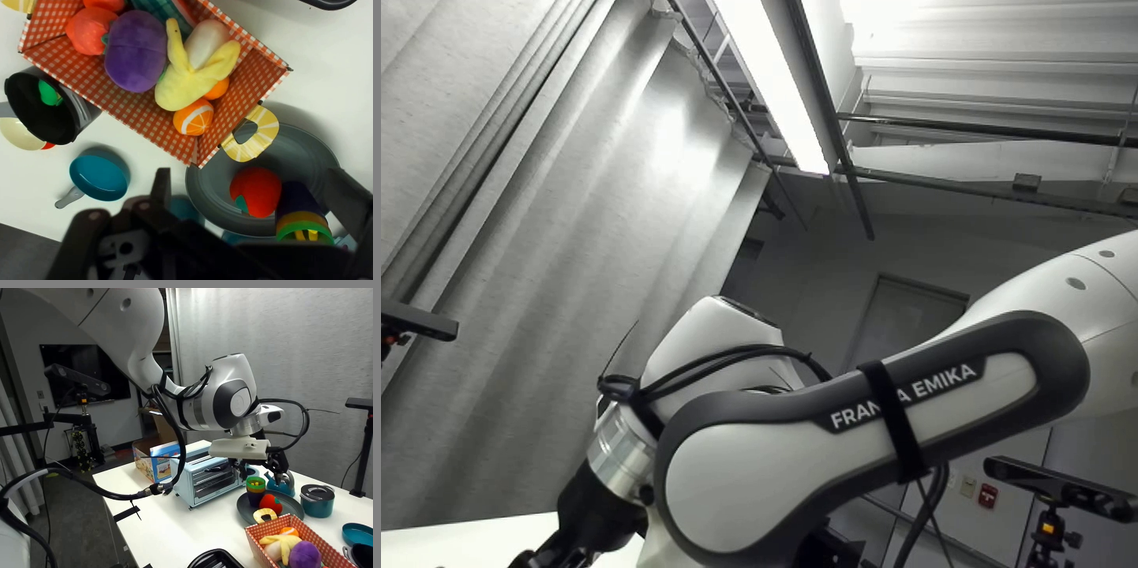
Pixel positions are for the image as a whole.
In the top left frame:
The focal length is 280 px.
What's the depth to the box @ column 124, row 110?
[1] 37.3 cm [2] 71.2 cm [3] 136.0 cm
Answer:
[1] 37.3 cm
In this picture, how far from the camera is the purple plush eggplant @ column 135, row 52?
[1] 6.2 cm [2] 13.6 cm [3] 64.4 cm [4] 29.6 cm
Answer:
[4] 29.6 cm
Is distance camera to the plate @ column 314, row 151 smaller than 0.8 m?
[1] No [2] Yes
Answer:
[2] Yes
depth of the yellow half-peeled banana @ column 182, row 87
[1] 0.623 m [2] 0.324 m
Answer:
[2] 0.324 m
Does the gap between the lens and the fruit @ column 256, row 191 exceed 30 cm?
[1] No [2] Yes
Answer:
[2] Yes
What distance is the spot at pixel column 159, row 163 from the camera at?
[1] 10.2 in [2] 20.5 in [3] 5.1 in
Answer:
[2] 20.5 in
